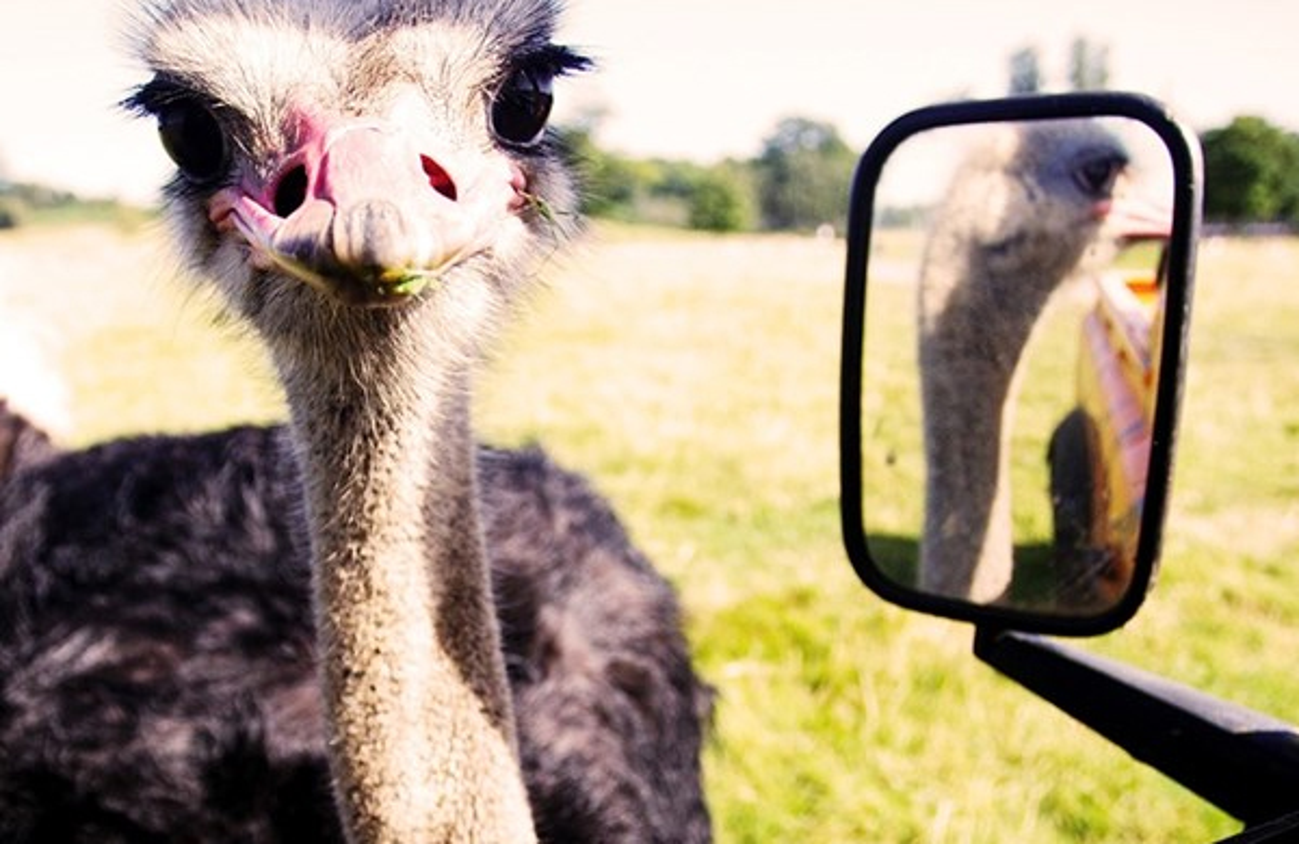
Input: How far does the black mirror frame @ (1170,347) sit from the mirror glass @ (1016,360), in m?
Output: Around 0.197 meters.
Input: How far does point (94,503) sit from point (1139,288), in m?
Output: Around 0.729 meters.
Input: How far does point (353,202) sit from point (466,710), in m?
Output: Around 0.240 meters.
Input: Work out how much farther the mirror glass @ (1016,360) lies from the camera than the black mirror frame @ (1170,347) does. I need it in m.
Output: 0.194 meters, approximately.
